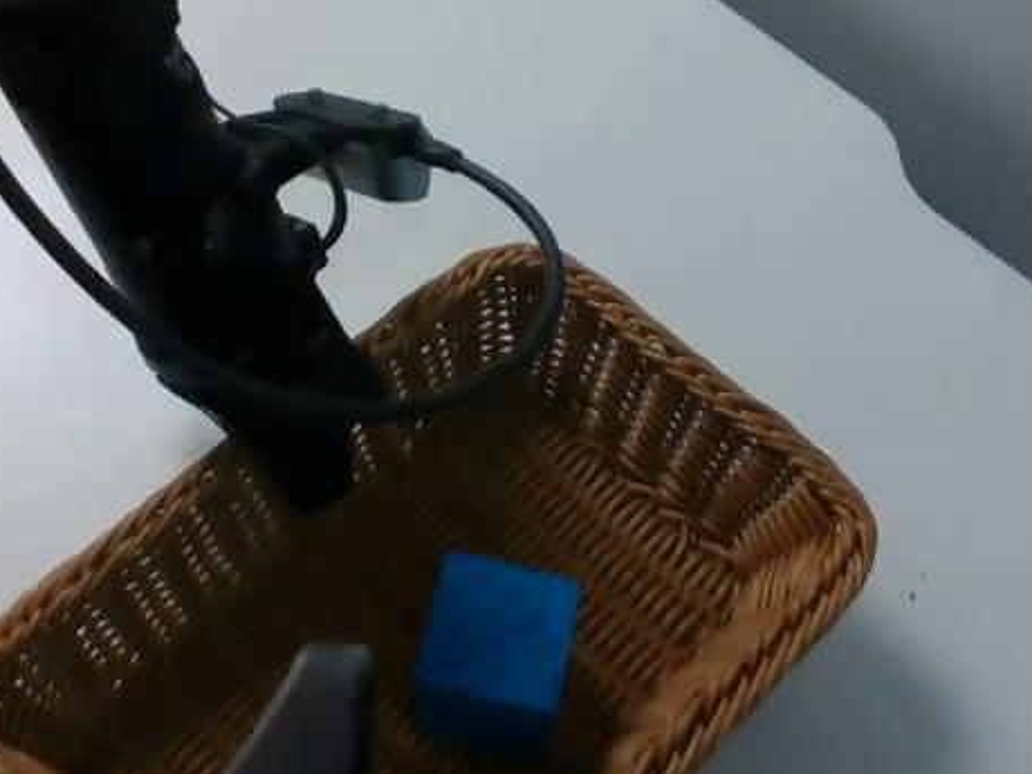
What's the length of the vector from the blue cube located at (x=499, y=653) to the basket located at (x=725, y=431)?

My estimate is 5.2 inches.

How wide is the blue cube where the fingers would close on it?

It measures about 1.9 inches.

